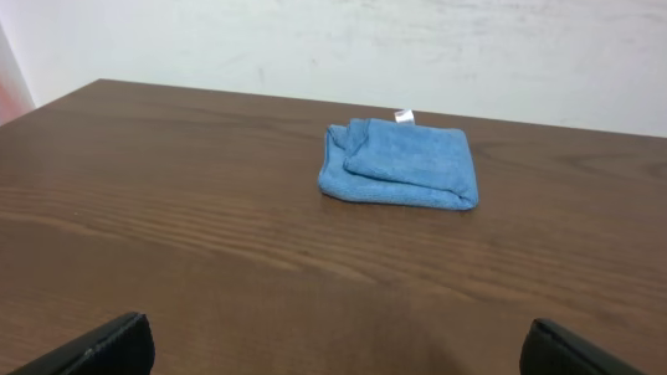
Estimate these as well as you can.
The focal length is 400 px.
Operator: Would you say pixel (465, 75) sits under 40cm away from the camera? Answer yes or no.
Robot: no
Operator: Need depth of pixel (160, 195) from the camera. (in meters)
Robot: 0.414m
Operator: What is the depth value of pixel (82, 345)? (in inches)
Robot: 2.9in
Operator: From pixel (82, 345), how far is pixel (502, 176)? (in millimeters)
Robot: 450mm
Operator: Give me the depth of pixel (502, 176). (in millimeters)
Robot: 454mm
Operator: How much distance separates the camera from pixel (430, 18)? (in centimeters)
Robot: 56.1cm
